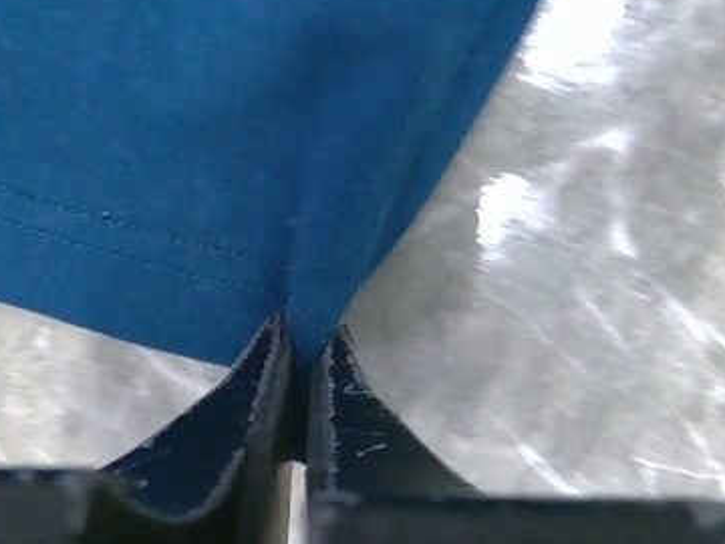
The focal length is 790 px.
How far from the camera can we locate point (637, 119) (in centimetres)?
13.3

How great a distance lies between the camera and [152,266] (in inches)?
5.86

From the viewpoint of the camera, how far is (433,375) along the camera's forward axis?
0.515 feet

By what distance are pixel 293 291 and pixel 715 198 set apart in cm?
7.7

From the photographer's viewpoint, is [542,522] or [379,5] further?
[379,5]

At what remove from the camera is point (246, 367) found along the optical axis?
118mm

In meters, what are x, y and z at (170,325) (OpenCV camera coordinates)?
(-0.038, 0.010, 0.154)

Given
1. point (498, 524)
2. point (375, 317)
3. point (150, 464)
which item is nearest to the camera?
point (498, 524)

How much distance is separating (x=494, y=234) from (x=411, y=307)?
0.069ft

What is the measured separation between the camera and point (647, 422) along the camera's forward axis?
0.524 ft

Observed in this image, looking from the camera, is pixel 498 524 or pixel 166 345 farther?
pixel 166 345

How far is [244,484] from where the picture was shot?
77 mm

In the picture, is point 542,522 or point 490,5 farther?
point 490,5

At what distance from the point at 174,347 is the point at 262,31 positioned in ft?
0.213

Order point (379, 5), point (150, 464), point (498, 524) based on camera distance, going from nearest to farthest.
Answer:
1. point (498, 524)
2. point (150, 464)
3. point (379, 5)

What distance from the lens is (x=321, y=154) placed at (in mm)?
137

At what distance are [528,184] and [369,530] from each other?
0.113 meters

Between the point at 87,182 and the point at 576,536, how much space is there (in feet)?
0.416

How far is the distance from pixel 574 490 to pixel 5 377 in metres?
0.121

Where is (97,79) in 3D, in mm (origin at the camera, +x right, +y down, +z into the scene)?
(-45, -33, 133)

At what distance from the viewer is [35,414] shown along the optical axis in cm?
16.5

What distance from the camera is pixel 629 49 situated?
128 mm

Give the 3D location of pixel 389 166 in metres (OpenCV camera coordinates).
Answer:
(0.005, -0.018, 0.137)
